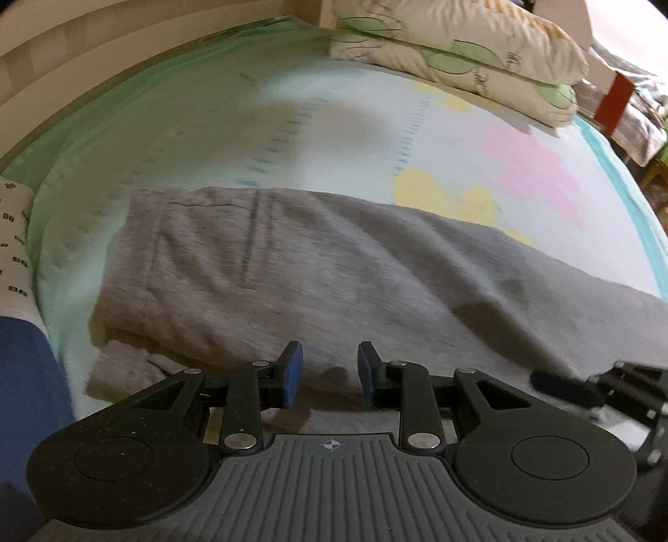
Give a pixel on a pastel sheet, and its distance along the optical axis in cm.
292,124, 38.3 centimetres
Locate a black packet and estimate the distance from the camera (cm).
This photo doesn't show any black packet.
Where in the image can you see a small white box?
I don't see the small white box anywhere in the frame.
